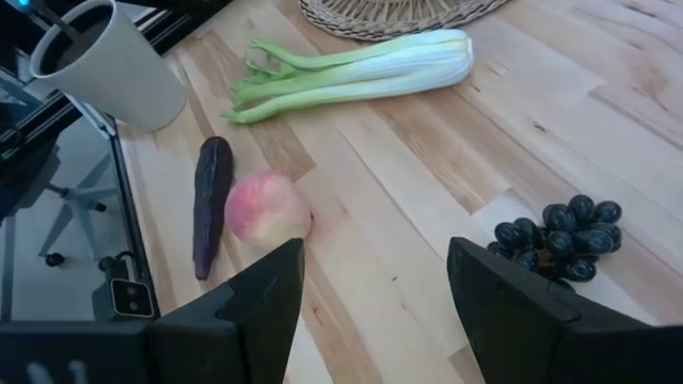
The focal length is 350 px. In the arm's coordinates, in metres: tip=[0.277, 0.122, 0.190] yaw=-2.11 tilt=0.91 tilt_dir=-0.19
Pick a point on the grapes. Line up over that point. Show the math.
Grapes: pixel (555, 235)
Spot straight below the gripper: (462, 323)
Offset right in the image ≈ 0.072 m
Offset up in the image ≈ 0.047 m
Image right, in the arm's axes = (cos(yaw), sin(yaw)) = (cos(-2.11), sin(-2.11)) = (-0.513, -0.858)
Image up, in the arm's axes = (-sin(yaw), cos(yaw)) = (0.858, -0.513)
Move = offset right · image right + offset up · image up = 0.072 · (-0.513, -0.858) + 0.047 · (0.858, -0.513) = (0.003, -0.086) m
Goal = tip + move = (0.277, 0.122) + (0.003, -0.086) = (0.280, 0.036) m
Distance to move = √(0.003² + (-0.086)²) = 0.086 m
Lined up before moving (within 0.02 m)? 0.086 ≥ 0.02, so no
